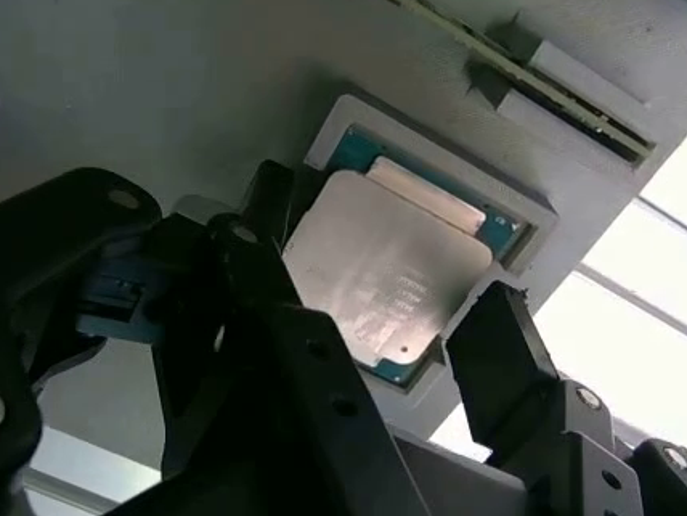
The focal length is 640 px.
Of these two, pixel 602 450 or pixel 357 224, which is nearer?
pixel 602 450

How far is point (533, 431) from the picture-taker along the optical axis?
11.2 centimetres

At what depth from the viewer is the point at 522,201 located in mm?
143

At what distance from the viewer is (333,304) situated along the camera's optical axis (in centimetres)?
15.1

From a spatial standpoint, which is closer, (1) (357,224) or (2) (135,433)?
(1) (357,224)

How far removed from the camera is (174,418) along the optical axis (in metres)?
0.102

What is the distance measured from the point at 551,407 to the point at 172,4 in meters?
0.111

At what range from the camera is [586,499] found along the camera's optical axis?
0.083 m

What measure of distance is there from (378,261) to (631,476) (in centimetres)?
7.0

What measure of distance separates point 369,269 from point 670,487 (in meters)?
0.074

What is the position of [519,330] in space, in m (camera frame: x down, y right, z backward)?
(0.015, 0.037, -0.132)

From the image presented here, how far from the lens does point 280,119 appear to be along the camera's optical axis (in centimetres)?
14.6

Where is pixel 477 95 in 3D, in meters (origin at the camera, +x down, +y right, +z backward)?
(-0.036, 0.030, -0.143)

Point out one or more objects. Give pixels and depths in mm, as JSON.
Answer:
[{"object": "cpu", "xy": [387, 278], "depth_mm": 148}]

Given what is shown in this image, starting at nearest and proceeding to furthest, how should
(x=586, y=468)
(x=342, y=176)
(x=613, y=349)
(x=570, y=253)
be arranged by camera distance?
(x=586, y=468) → (x=342, y=176) → (x=570, y=253) → (x=613, y=349)

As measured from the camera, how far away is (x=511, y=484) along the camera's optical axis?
0.090 metres

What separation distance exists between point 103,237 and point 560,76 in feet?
0.280

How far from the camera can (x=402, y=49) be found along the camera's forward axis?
0.139 m
